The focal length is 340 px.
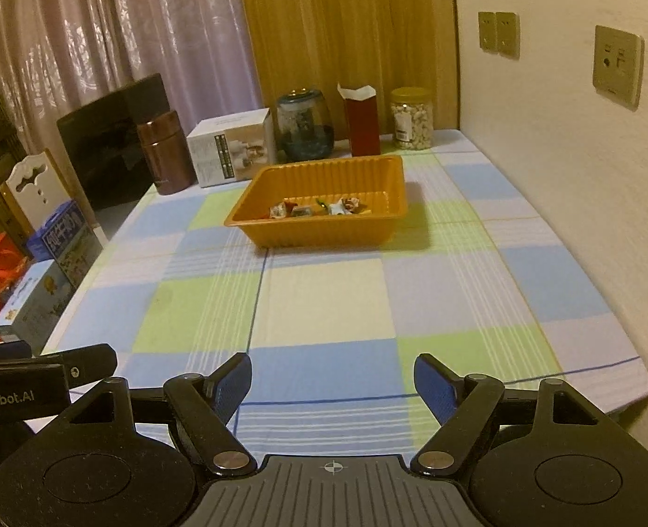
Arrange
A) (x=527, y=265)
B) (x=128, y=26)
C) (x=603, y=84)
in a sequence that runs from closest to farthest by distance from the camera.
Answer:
(x=603, y=84) → (x=527, y=265) → (x=128, y=26)

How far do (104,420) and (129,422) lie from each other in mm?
15

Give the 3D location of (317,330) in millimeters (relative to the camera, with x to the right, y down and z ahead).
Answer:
(-8, 78, 406)

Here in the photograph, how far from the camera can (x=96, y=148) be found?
0.92 m

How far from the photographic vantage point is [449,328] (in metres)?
0.38

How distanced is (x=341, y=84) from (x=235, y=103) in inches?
38.89

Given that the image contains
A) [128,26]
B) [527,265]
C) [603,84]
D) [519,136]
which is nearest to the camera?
[603,84]

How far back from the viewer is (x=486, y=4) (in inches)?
19.92

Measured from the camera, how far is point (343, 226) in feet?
1.61

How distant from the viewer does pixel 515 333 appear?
35.0cm

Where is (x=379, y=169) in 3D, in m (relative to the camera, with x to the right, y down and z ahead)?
(0.099, -0.170, 0.615)

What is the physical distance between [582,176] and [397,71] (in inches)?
21.61

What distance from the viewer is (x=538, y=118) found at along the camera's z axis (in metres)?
0.46

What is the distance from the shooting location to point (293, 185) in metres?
0.66

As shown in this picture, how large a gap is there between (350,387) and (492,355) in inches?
6.11

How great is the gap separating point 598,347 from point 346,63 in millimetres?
778

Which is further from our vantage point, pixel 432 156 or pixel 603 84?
pixel 432 156

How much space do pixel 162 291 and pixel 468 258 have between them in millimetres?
459

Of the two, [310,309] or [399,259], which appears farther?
[399,259]

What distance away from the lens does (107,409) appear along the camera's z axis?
0.07 meters

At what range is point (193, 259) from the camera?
1.844 ft

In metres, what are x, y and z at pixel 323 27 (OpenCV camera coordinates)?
(-0.005, -0.556, 0.691)

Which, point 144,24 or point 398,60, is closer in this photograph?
point 398,60
